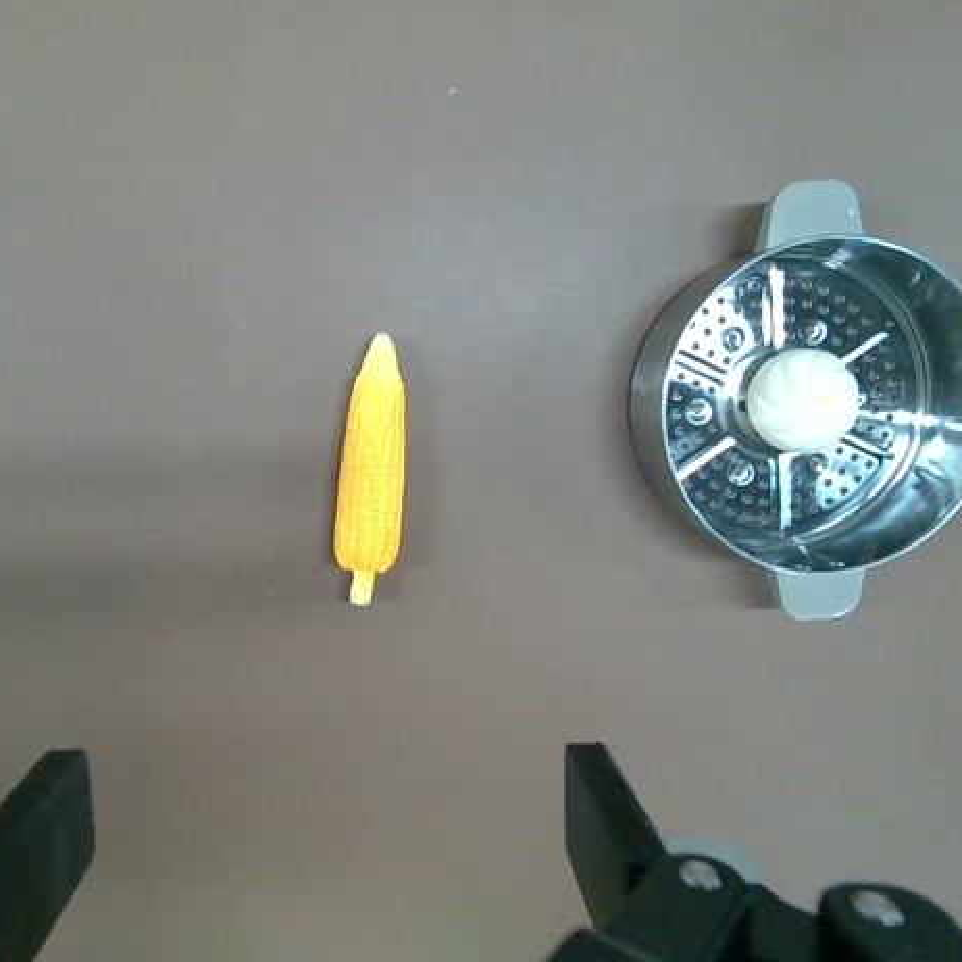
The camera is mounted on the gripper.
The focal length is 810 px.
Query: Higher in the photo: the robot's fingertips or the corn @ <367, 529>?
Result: the corn @ <367, 529>
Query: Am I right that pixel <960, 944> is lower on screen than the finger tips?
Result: yes
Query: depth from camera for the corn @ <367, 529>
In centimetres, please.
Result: 59.8 centimeters
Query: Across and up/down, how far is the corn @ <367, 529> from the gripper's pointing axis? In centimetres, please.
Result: 0.2 centimeters right, 3.8 centimeters down
